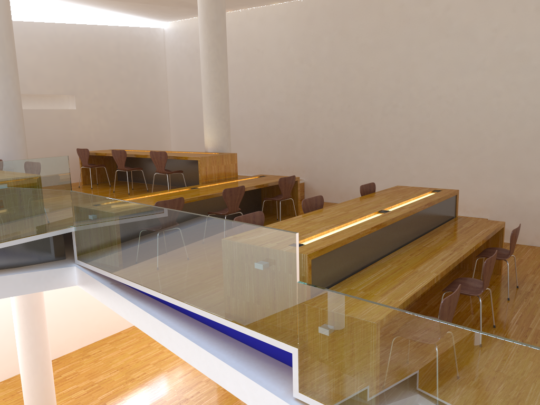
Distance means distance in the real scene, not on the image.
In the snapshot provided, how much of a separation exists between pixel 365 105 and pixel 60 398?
6.90 meters

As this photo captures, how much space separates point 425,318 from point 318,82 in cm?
626

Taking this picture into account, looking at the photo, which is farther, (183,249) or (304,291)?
(183,249)

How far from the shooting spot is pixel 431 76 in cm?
686

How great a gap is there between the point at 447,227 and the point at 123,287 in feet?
11.2

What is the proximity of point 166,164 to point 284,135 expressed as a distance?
2.21 metres

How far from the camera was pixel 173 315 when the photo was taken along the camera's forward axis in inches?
164

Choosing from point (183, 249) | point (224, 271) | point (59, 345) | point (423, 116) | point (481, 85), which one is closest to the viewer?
point (224, 271)

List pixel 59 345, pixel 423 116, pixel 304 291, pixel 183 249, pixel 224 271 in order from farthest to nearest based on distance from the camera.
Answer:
pixel 59 345 > pixel 423 116 > pixel 183 249 > pixel 224 271 > pixel 304 291

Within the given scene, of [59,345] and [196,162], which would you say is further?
[59,345]

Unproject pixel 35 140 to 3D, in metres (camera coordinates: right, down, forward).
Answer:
(-4.16, -1.10, 8.30)

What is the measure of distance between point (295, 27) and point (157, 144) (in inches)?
161

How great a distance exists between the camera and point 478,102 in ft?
21.4

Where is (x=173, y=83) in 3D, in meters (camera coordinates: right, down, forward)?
(-2.12, -2.64, 10.33)

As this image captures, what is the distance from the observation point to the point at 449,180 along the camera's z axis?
22.7ft

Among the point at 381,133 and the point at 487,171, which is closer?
the point at 487,171

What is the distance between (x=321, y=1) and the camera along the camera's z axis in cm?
778

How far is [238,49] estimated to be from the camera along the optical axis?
29.7 ft

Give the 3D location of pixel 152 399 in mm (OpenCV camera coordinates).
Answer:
(-1895, 3189, 7552)

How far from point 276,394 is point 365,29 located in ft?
19.7

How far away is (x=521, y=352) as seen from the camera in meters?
2.10

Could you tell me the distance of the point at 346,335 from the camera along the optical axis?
2761 mm

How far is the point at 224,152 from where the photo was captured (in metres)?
7.49
